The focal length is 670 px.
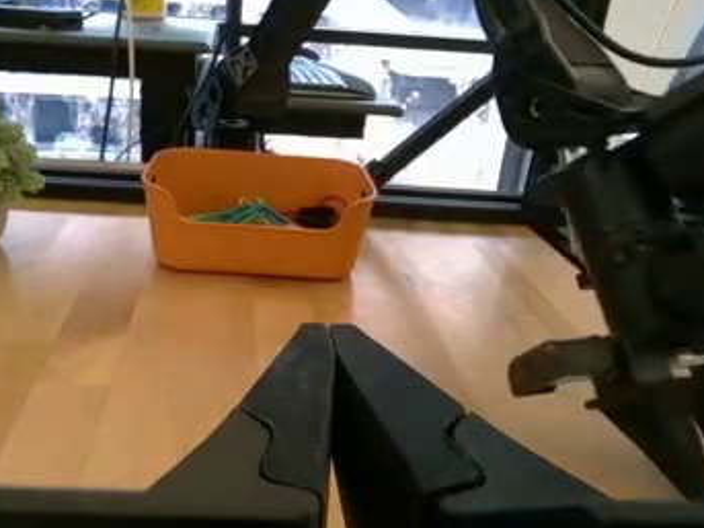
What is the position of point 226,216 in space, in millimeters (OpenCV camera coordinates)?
(-119, -45, 617)

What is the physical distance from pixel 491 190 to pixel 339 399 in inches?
31.27

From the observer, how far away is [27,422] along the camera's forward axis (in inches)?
14.03

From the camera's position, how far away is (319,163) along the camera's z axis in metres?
0.67

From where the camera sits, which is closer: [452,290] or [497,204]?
[452,290]

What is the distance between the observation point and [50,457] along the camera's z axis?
0.33 meters

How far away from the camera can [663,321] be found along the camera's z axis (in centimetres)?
36.5

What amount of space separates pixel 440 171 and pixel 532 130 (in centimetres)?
46.7

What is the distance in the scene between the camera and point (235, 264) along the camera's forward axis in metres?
0.57

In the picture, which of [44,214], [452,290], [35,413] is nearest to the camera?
[35,413]

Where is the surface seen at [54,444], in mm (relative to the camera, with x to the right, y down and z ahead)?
(-161, 98, 343)

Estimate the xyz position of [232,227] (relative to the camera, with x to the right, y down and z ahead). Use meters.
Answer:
(-0.100, -0.031, 0.548)

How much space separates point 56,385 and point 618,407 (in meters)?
0.32

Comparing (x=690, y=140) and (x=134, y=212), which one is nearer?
(x=690, y=140)

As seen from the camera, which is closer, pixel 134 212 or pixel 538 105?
pixel 538 105

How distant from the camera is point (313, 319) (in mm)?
521

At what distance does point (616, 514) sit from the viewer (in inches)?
1.47

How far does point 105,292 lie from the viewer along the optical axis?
512mm

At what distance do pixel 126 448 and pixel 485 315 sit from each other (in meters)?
0.33

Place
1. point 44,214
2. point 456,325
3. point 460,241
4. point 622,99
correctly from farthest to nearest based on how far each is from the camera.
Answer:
point 460,241 > point 44,214 > point 456,325 > point 622,99

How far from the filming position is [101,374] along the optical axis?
16.14 inches

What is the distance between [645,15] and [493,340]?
2669 millimetres

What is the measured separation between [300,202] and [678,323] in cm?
39.6
